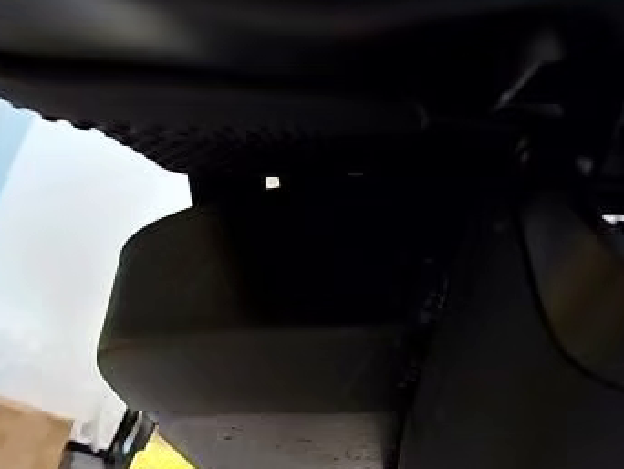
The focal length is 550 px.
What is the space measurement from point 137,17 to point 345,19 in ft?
0.061

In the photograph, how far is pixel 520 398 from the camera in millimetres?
60

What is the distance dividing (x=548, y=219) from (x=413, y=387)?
0.032 m

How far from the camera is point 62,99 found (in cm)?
6.3

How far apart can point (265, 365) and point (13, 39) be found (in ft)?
0.173

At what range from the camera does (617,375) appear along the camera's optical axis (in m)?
0.054

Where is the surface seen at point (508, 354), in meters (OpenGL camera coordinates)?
(0.022, -0.014, -0.060)

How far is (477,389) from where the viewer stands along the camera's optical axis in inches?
2.50

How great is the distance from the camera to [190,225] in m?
0.094

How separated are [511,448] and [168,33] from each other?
5.7 centimetres

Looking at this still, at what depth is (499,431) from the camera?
0.062 meters

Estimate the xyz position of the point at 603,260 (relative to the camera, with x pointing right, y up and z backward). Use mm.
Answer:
(28, -2, -52)

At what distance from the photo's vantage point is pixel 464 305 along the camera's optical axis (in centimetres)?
6.5

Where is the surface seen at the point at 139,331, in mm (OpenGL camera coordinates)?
(-29, -17, -96)

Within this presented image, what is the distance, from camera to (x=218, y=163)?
7.8cm

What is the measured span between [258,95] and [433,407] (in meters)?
0.044

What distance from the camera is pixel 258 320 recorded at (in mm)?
83
